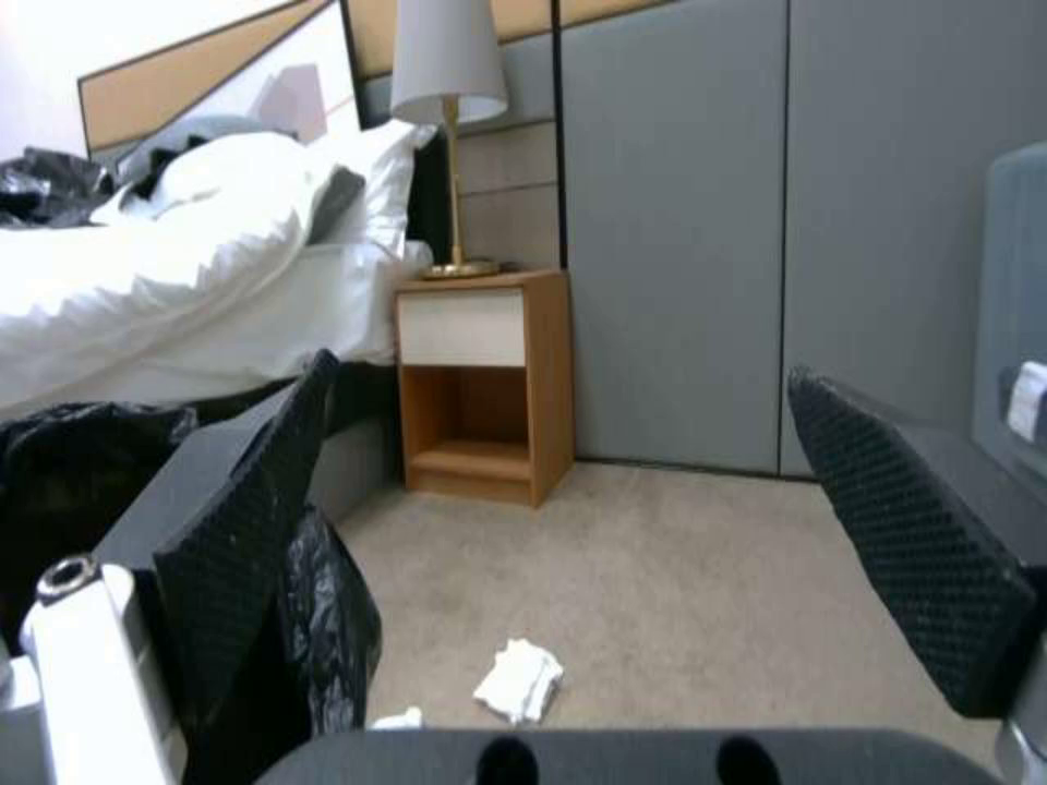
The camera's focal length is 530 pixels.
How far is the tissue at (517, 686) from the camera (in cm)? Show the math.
Actual size ≈ 10.8 cm
Edge pixels: (500, 716), (541, 648)
Size in pixels = √((541 - 500)² + (716 - 648)²) = 79 px
Distance = focal length · actual size / size in pixels = 530 · 10.8 / 79 = 72.5 cm
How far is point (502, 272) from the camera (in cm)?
151.6
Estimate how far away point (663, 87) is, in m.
1.309
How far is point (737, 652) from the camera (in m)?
0.785
